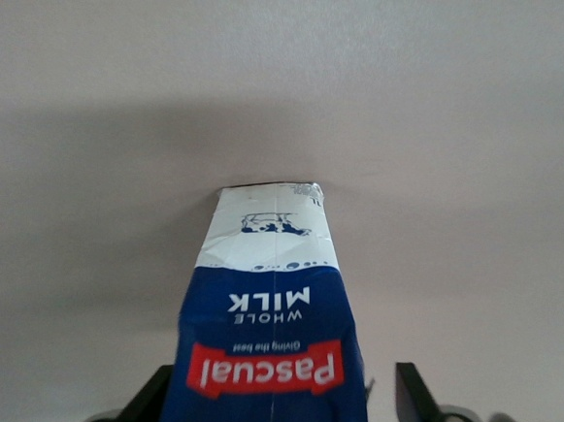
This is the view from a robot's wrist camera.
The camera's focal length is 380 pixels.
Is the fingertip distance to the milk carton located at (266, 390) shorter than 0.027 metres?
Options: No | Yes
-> No
